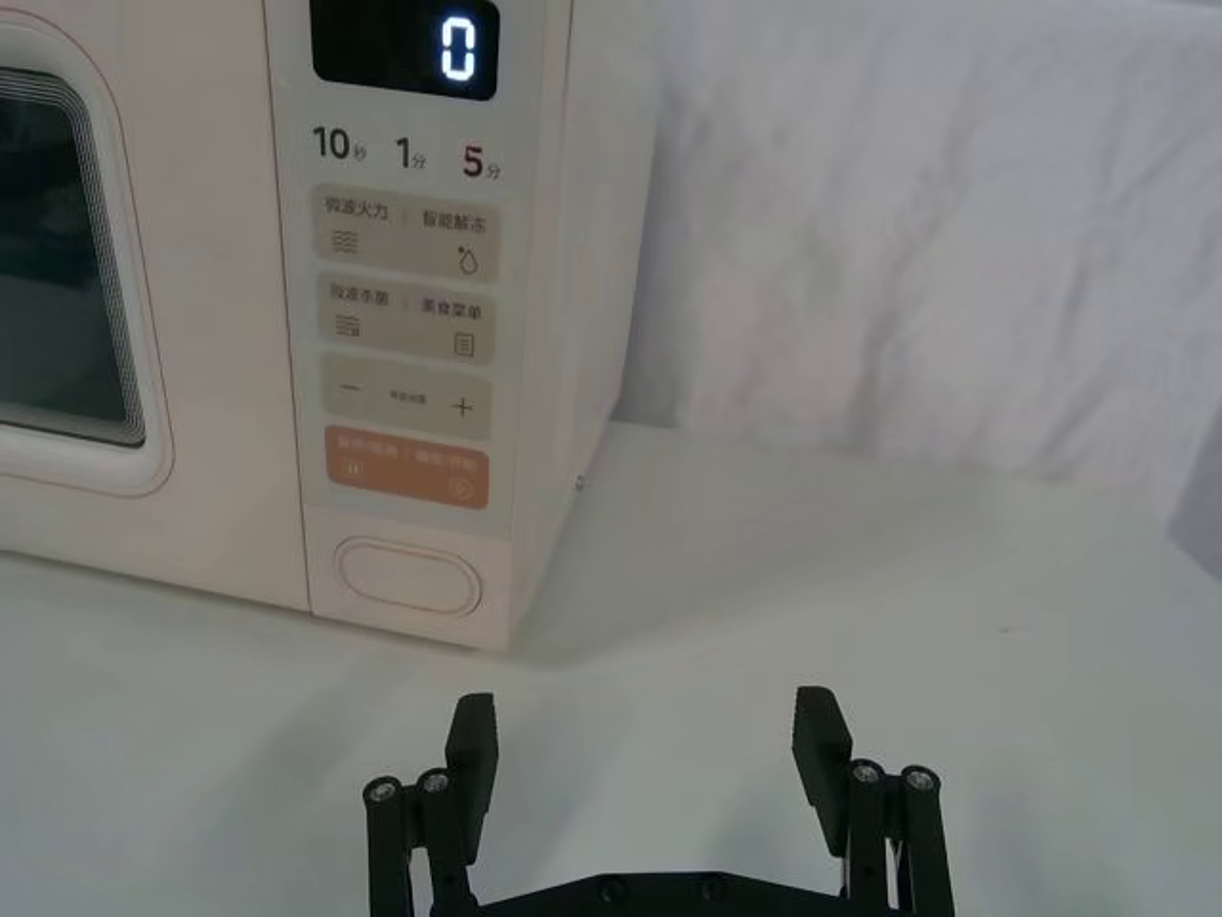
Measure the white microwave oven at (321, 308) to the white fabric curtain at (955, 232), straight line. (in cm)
Estimated: 46.5cm.
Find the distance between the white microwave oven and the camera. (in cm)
The white microwave oven sits about 23.8cm away.
